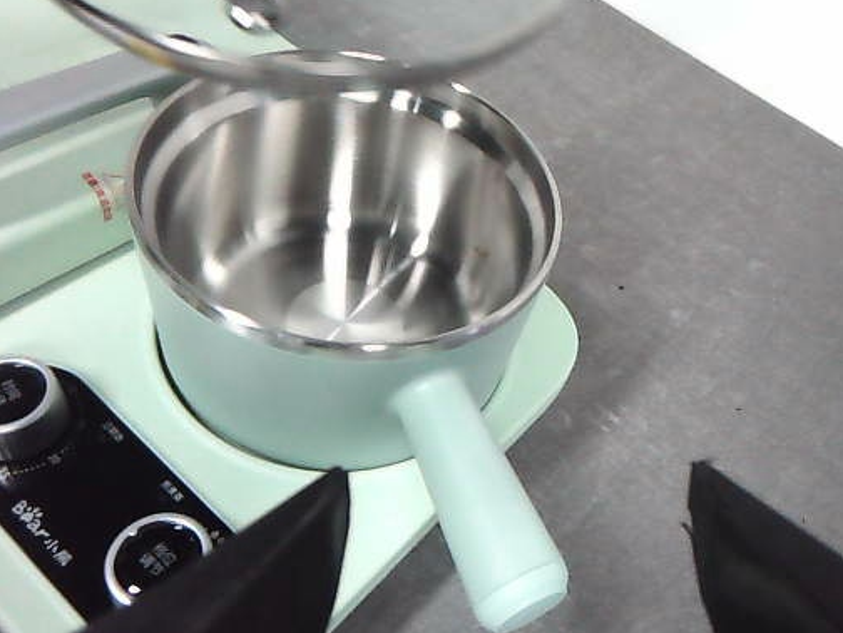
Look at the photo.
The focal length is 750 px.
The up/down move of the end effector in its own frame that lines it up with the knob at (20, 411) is 58 millimeters down.
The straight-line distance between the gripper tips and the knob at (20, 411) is 227 millimeters.
